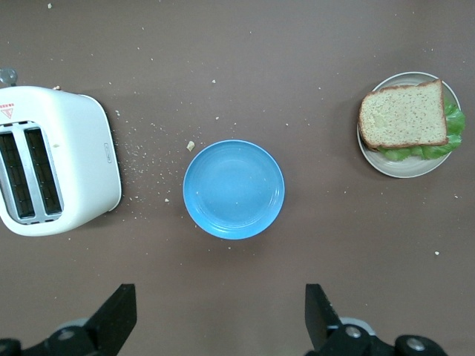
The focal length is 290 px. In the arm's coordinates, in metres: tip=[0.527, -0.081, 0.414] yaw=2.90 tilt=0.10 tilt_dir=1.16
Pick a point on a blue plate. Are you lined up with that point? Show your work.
Blue plate: pixel (233, 185)
Where the gripper would land: (238, 173)
Error right in the picture ~ -0.011 m
Error up in the picture ~ -0.023 m
Picture right, in the arm's axes = (cos(yaw), sin(yaw)) = (cos(2.90), sin(2.90)) = (-0.971, 0.239)
Picture up, in the arm's axes = (-sin(yaw), cos(yaw)) = (-0.239, -0.971)
Move = error right * picture right + error up * picture up = -0.011 * (-0.971, 0.239) + (-0.023) * (-0.239, -0.971) = (0.016, 0.020) m
New position = tip + move = (0.527, -0.081) + (0.016, 0.020) = (0.543, -0.061) m
Distance to move = sqrt(0.016**2 + 0.020**2) = 0.026 m
Lined up (within 0.02 m)? 0.026 >= 0.02, so no
